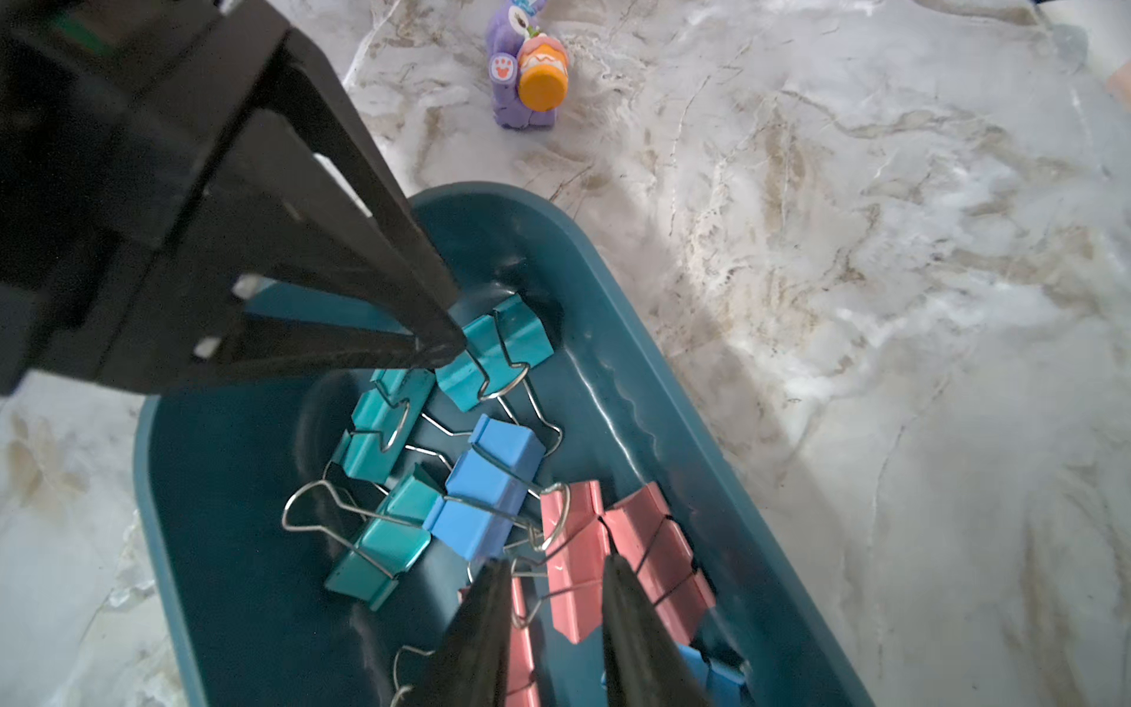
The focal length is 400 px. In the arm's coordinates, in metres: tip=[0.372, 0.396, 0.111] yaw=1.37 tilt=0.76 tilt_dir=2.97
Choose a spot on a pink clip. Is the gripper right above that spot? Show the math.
Pink clip: pixel (575, 549)
Where the gripper would land: (563, 539)
Error right in the picture ≈ 0.005 m
Error up in the picture ≈ -0.003 m
Picture right, in the arm's axes = (cos(yaw), sin(yaw)) = (cos(1.37), sin(1.37)) = (0.199, 0.980)
Picture up, in the arm's axes = (-sin(yaw), cos(yaw)) = (-0.980, 0.199)
Move = error right · picture right + error up · picture up = 0.005 · (0.199, 0.980) + (-0.003) · (-0.980, 0.199) = (0.004, 0.004) m
Goal = tip + move = (0.372, 0.396) + (0.004, 0.004) = (0.376, 0.400) m
Length of the move = √(0.004² + 0.004²) = 0.006 m
Lined up (within 0.02 m)? 0.006 < 0.02, so yes
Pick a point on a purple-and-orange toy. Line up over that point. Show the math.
Purple-and-orange toy: pixel (525, 75)
Where the gripper would land: (563, 539)
Error right in the picture ≈ -0.020 m
Error up in the picture ≈ 0.197 m
Picture right, in the arm's axes = (cos(yaw), sin(yaw)) = (cos(1.37), sin(1.37)) = (0.199, 0.980)
Picture up, in the arm's axes = (-sin(yaw), cos(yaw)) = (-0.980, 0.199)
Move = error right · picture right + error up · picture up = -0.020 · (0.199, 0.980) + 0.197 · (-0.980, 0.199) = (-0.197, 0.020) m
Goal = tip + move = (0.372, 0.396) + (-0.197, 0.020) = (0.175, 0.416) m
Length of the move = √((-0.197)² + 0.020²) = 0.198 m
Lined up to begin with (within 0.02 m)? 0.198 ≥ 0.02, so no
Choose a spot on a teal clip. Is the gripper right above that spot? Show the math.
Teal clip: pixel (501, 342)
Where the gripper would land: (563, 539)
Error right in the picture ≈ -0.028 m
Error up in the picture ≈ 0.075 m
Picture right, in the arm's axes = (cos(yaw), sin(yaw)) = (cos(1.37), sin(1.37)) = (0.199, 0.980)
Picture up, in the arm's axes = (-sin(yaw), cos(yaw)) = (-0.980, 0.199)
Move = error right · picture right + error up · picture up = -0.028 · (0.199, 0.980) + 0.075 · (-0.980, 0.199) = (-0.079, -0.013) m
Goal = tip + move = (0.372, 0.396) + (-0.079, -0.013) = (0.293, 0.383) m
Length of the move = √((-0.079)² + (-0.013)²) = 0.080 m
Lined up (within 0.02 m)? 0.080 ≥ 0.02, so no
